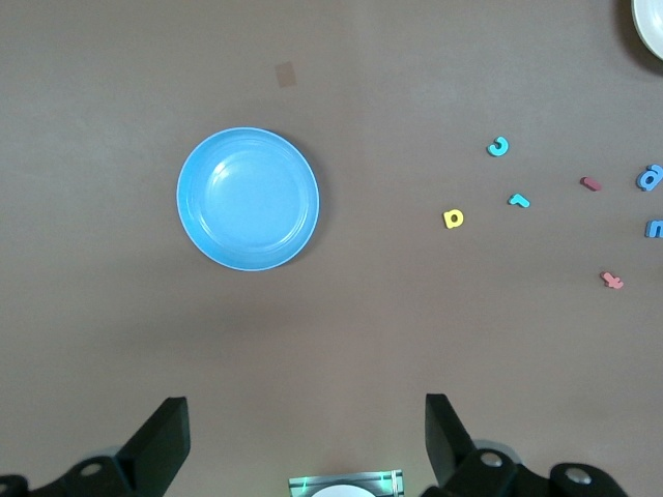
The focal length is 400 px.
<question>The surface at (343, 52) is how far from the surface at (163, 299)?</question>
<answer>17.4 inches</answer>
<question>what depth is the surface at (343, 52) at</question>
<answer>20.7 inches</answer>
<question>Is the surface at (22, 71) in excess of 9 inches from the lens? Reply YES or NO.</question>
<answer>YES</answer>
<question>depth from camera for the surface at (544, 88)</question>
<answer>20.8 inches</answer>
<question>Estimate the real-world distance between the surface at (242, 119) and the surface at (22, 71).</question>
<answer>12.1 inches</answer>
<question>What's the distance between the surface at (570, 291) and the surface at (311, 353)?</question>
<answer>15.8 inches</answer>
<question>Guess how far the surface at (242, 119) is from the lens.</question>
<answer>21.6 inches</answer>
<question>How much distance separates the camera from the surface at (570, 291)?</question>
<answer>23.3 inches</answer>
